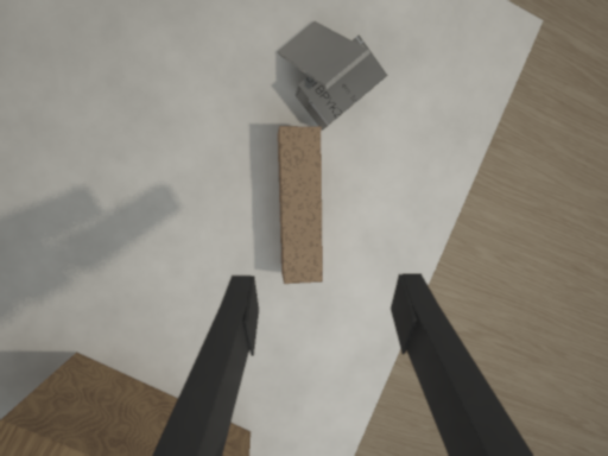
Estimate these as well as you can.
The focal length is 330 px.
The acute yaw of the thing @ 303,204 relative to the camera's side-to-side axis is 89 deg.
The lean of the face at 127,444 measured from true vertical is 0 deg.
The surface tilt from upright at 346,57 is 48 deg.
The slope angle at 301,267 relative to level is 0 deg.
